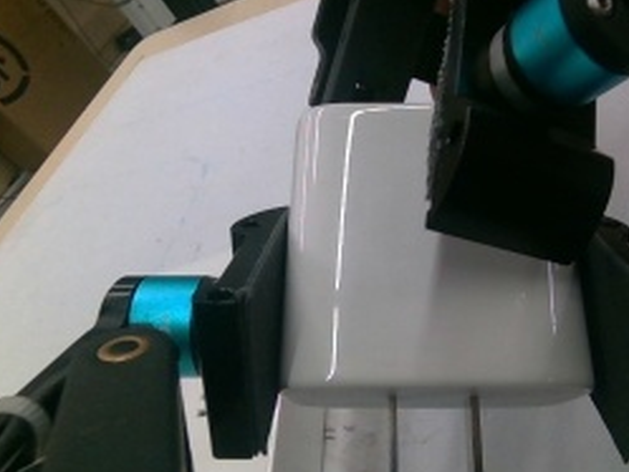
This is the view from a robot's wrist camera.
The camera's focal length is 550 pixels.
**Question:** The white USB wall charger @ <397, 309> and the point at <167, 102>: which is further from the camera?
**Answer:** the point at <167, 102>

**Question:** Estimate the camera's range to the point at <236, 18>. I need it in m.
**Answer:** approximately 0.54 m

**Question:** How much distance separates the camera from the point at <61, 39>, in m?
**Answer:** approximately 2.42 m

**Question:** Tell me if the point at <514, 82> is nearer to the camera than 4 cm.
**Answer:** no

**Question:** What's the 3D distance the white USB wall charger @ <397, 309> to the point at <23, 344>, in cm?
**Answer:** approximately 32 cm

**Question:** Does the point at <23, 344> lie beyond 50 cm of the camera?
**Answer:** no

